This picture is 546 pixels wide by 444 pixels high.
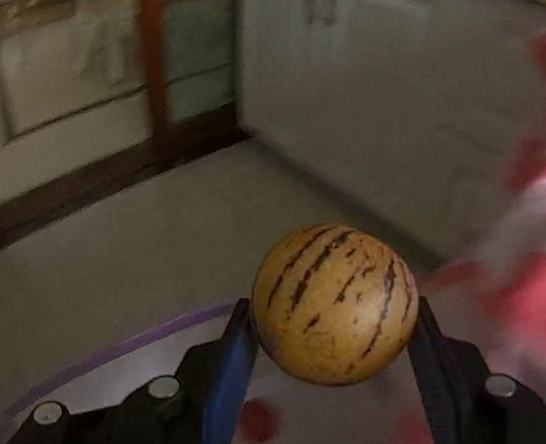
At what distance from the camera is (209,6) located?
4.217ft

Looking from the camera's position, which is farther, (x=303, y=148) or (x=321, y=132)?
(x=303, y=148)

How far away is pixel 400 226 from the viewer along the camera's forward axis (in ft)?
3.42

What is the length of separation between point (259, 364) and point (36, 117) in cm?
199.7

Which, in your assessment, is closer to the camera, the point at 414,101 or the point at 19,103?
the point at 414,101

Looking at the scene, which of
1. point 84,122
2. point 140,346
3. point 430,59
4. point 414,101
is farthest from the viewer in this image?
point 84,122

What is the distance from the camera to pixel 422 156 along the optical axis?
884mm

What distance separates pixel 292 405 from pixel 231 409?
28.1 centimetres

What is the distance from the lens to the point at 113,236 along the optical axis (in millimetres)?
1188

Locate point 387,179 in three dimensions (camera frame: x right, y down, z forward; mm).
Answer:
(291, -108, 1010)

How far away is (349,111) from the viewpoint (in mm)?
1014

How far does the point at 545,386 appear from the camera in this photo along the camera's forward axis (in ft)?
0.39

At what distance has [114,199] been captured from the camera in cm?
132.3

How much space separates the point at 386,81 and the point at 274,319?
0.89 metres

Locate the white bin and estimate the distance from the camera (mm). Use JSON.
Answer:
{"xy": [125, 356], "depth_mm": 272}

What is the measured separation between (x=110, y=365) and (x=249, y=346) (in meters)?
0.21

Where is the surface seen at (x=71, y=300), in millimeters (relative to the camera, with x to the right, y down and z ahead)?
(-553, 211, 1001)

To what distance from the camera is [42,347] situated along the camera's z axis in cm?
88.2
